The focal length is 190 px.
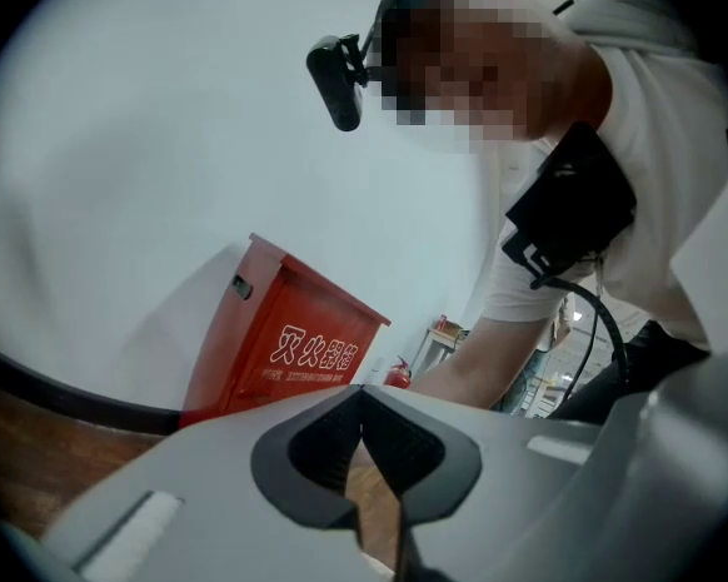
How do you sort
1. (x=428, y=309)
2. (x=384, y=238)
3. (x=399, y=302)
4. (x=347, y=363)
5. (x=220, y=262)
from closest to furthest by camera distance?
(x=220, y=262) < (x=347, y=363) < (x=384, y=238) < (x=399, y=302) < (x=428, y=309)

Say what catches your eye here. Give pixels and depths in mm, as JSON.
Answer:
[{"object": "box", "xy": [274, 343], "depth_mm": 261}]

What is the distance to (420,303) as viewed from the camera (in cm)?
111.7

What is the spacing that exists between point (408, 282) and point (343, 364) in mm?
607

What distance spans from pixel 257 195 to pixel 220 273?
17.3cm

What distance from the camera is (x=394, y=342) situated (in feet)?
3.30

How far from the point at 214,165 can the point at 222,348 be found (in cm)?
32.8

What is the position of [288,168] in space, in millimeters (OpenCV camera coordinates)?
(-169, -273, 366)

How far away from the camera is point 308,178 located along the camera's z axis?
1.334 ft

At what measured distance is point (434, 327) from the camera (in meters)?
1.48

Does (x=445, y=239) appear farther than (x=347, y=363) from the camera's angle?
Yes

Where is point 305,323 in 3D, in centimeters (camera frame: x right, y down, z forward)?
(-9.3, 5.2, 29.3)

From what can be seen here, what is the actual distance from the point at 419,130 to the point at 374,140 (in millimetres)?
316

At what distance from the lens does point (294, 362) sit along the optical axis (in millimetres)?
299

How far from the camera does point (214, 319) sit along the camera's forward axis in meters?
0.31

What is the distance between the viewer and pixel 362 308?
1.246 ft

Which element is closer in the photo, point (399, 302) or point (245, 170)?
point (245, 170)

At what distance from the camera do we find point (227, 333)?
0.26 m
